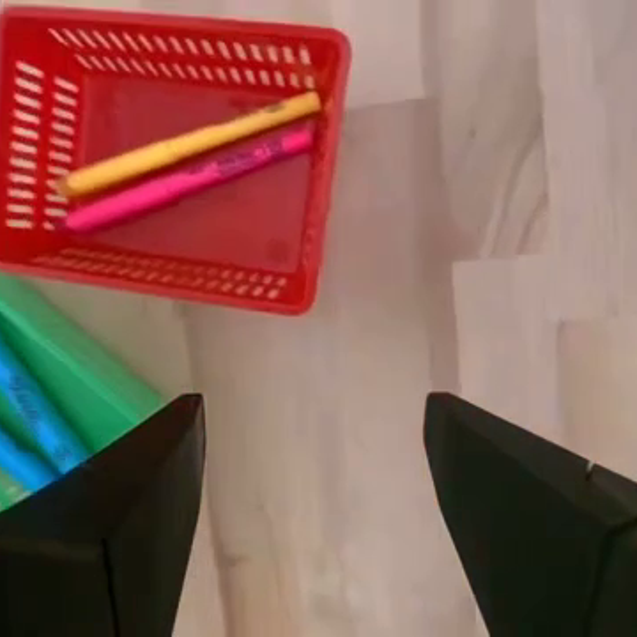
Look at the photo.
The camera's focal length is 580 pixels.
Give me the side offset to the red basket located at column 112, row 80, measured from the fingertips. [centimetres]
My estimate is 9.1 centimetres left.
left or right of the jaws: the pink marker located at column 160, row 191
The answer is left.
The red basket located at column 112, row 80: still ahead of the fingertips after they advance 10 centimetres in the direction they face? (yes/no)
Yes.
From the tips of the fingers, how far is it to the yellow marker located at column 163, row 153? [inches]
roughly 8.1 inches
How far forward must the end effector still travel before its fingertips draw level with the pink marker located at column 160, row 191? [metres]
0.190 metres from the fingertips.
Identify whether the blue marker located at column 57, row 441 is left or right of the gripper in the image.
Left for the blue marker located at column 57, row 441.
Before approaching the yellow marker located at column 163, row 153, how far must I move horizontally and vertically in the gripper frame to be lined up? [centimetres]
Go 6.2 centimetres left and 3.8 centimetres up.
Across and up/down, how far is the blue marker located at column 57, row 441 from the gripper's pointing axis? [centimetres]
Shift 12.4 centimetres left and 10.9 centimetres down.
